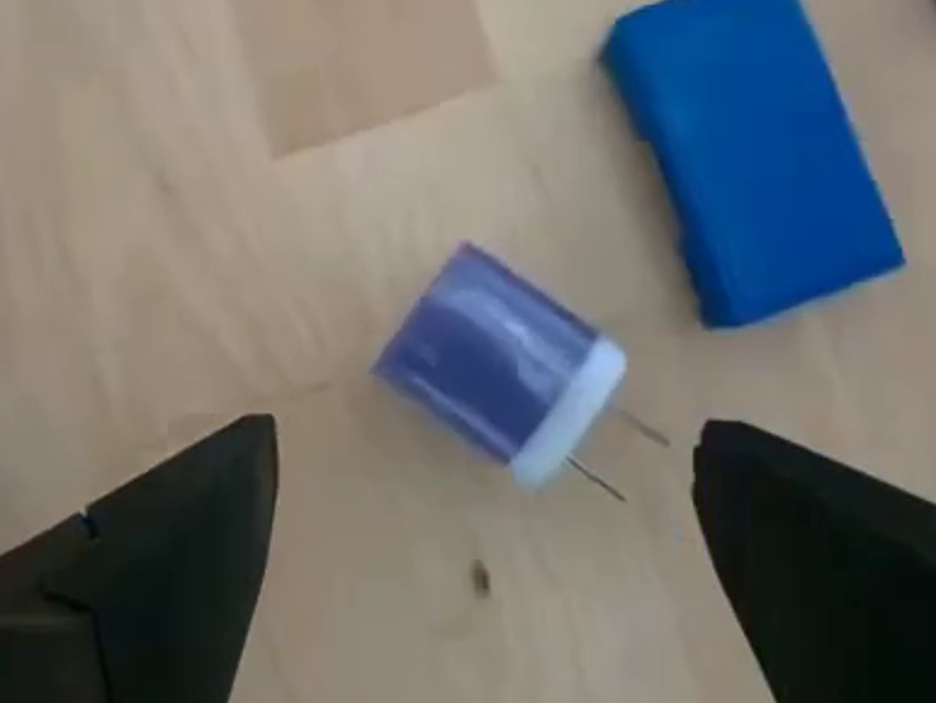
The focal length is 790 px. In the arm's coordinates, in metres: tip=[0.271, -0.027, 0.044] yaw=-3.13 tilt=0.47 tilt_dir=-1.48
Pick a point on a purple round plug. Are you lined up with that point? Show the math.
Purple round plug: at (502, 395)
Where the gripper would land: (477, 439)
Error right in the image: about 0.003 m
Error up in the image: about 0.007 m
Image right, in the arm's axes = (cos(yaw), sin(yaw)) = (cos(-3.13), sin(-3.13)) = (-1.000, -0.012)
Image up, in the arm's axes = (-sin(yaw), cos(yaw)) = (0.012, -1.000)
Move = error right * image right + error up * image up = 0.003 * (-1.000, -0.012) + 0.007 * (0.012, -1.000) = (-0.003, -0.007) m
New position = tip + move = (0.271, -0.027) + (-0.003, -0.007) = (0.268, -0.034) m
Distance to move = sqrt((-0.003)^2 + (-0.007)^2) = 0.008 m
Lined up (within 0.02 m)? 0.008 < 0.02, so yes
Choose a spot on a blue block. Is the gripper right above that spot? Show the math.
Blue block: at (754, 144)
Where the gripper would land: (477, 439)
Error right in the image: about 0.051 m
Error up in the image: about 0.052 m
Image right, in the arm's axes = (cos(yaw), sin(yaw)) = (cos(-3.13), sin(-3.13)) = (-1.000, -0.012)
Image up, in the arm's axes = (-sin(yaw), cos(yaw)) = (0.012, -1.000)
Move = error right * image right + error up * image up = 0.051 * (-1.000, -0.012) + 0.052 * (0.012, -1.000) = (-0.050, -0.053) m
New position = tip + move = (0.271, -0.027) + (-0.050, -0.053) = (0.221, -0.080) m
Distance to move = sqrt((-0.050)^2 + (-0.053)^2) = 0.073 m
Lined up (within 0.02 m)? 0.073 >= 0.02, so no
